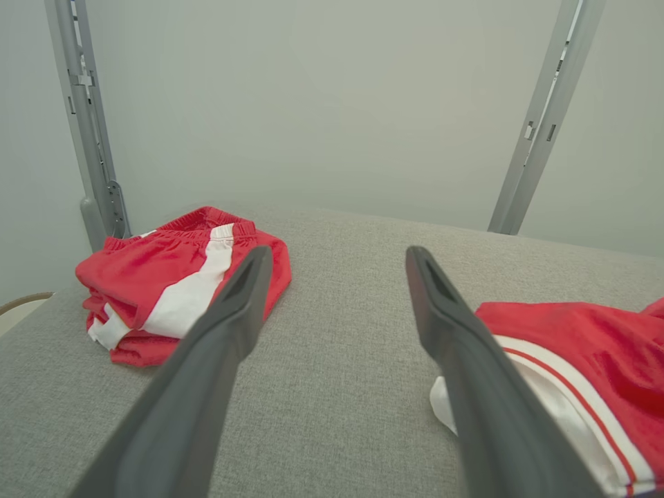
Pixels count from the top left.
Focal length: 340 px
### Depth reading at the point at (37, 19)?
A) 38.0 in B) 11.8 in C) 21.2 in
C) 21.2 in

### depth from camera for the point at (393, 178)
A) 30.6 in B) 6.5 in C) 14.1 in
A) 30.6 in

### how about the point at (280, 145), is it farther than 70 in from the camera
A) No B) Yes
A) No

### How long would a straight line from the point at (160, 97) to the point at (89, 247) be?
A) 31.4 in B) 15.1 in
B) 15.1 in

### Find the depth of the point at (220, 119).
A) 99.0 in B) 54.1 in C) 29.6 in D) 181.1 in
C) 29.6 in

### Camera-to-point at (160, 97) range?
A) 29.1 in B) 55.0 in
A) 29.1 in

### From where this photo was taken, how far away is the point at (602, 225)?
A) 45.0 in B) 30.7 in
B) 30.7 in

### What distance is the point at (89, 247) from the camera at?
A) 30.0 in B) 148.7 in C) 87.2 in D) 51.2 in
A) 30.0 in

